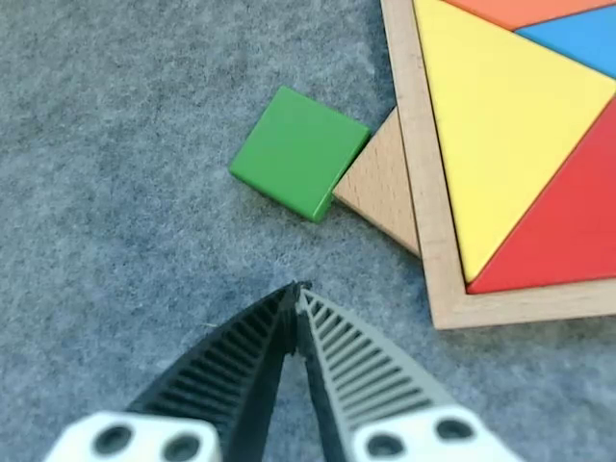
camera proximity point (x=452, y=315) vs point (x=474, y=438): Point (x=474, y=438).
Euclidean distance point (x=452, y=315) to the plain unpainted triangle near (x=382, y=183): 5 centimetres.
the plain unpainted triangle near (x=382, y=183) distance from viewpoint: 14 centimetres.
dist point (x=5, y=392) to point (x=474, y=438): 18 centimetres.
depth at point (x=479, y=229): 13 centimetres.
